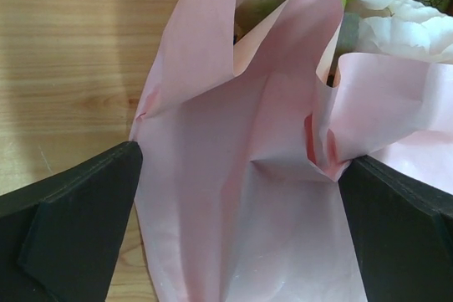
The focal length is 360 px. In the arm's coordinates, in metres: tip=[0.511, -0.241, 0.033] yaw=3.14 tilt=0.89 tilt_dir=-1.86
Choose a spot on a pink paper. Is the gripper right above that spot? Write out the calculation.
Pink paper: pixel (249, 135)
Going straight down, the gripper lands at: (231, 149)
Offset right in the picture ≈ 0.002 m
Offset up in the picture ≈ 0.007 m
Picture right, in the arm's axes = (cos(yaw), sin(yaw)) = (cos(3.14), sin(3.14)) = (-1.000, 0.002)
Picture up, in the arm's axes = (-sin(yaw), cos(yaw)) = (-0.002, -1.000)
Move = offset right × picture right + offset up × picture up = 0.002 × (-1.000, 0.002) + 0.007 × (-0.002, -1.000) = (-0.002, -0.007) m
Goal = tip + move = (0.511, -0.241) + (-0.002, -0.007) = (0.509, -0.248) m
Length of the move = √((-0.002)² + (-0.007)²) = 0.007 m
Lined up (within 0.02 m)? 0.007 < 0.02, so yes
